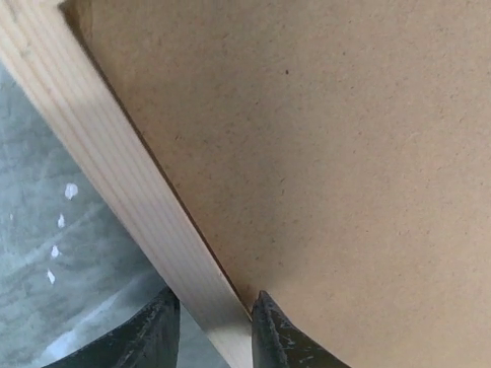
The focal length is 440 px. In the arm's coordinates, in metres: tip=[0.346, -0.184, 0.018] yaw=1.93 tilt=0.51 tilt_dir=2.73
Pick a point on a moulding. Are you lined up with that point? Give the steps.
Moulding: at (110, 162)
Spot straight below the gripper: (216, 297)
Error right in the image ≈ -0.029 m
Error up in the image ≈ 0.054 m
Image right, in the arm's axes = (cos(yaw), sin(yaw)) = (cos(1.93), sin(1.93)) = (-0.352, 0.936)
Image up, in the arm's axes = (-sin(yaw), cos(yaw)) = (-0.936, -0.352)
Move = error right · image right + error up · image up = -0.029 · (-0.352, 0.936) + 0.054 · (-0.936, -0.352) = (-0.040, -0.046) m
Target = tip + move = (0.346, -0.184) + (-0.040, -0.046) = (0.306, -0.230) m
Distance to move = √((-0.040)² + (-0.046)²) = 0.061 m
Lined up (within 0.02 m)? 0.061 ≥ 0.02, so no
